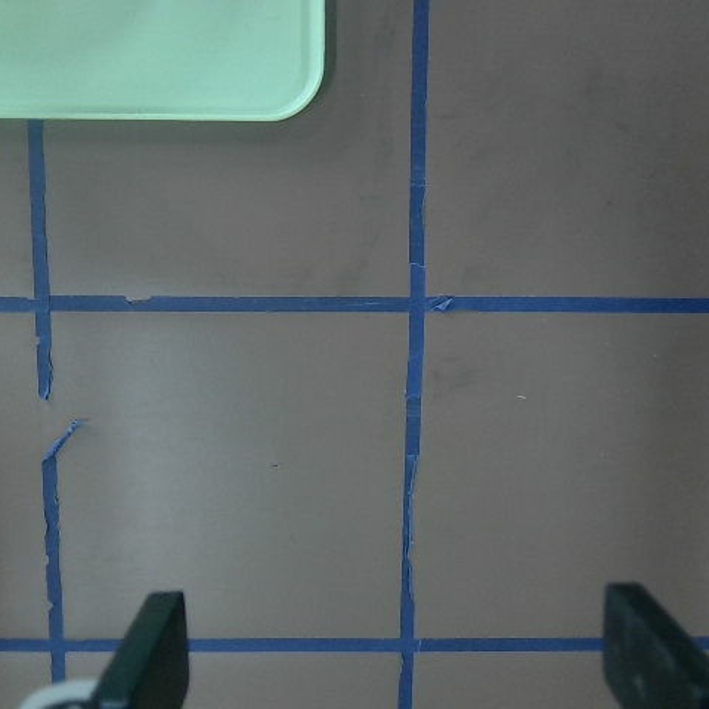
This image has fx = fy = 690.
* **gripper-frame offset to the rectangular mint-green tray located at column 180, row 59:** 112mm left, then 212mm up, then 282mm forward
